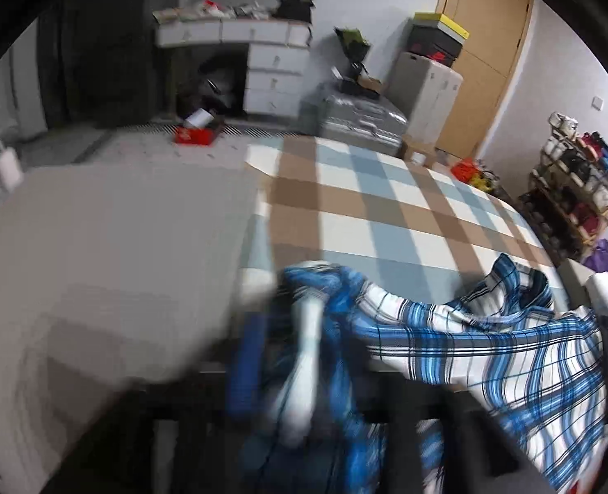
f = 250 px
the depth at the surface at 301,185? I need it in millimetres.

Close to 283 mm.

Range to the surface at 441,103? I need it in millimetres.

1172 mm.

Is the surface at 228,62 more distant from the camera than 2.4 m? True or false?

false

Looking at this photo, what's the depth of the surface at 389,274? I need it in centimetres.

Somewhere near 22.2 cm.

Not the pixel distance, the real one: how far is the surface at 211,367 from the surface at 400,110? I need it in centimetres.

About 166.7 cm, straight-line.

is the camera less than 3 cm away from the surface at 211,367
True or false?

false

